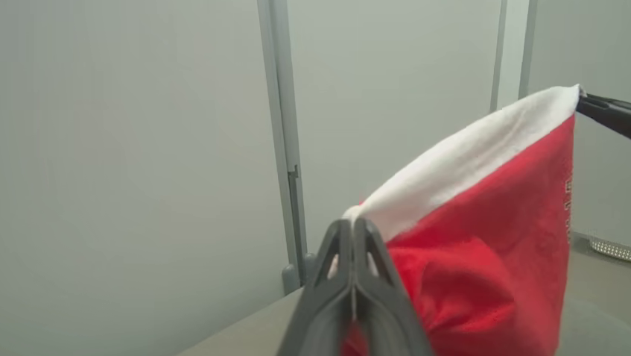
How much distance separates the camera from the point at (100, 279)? Approx. 695 mm
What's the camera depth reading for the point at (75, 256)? Approx. 663 mm
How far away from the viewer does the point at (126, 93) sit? Approx. 680 mm
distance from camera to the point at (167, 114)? Approx. 730 mm
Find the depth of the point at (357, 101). Approx. 848 mm
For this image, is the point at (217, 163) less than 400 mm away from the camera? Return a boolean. False
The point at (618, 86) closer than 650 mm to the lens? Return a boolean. False
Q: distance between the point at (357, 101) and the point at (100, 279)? Approx. 626 mm
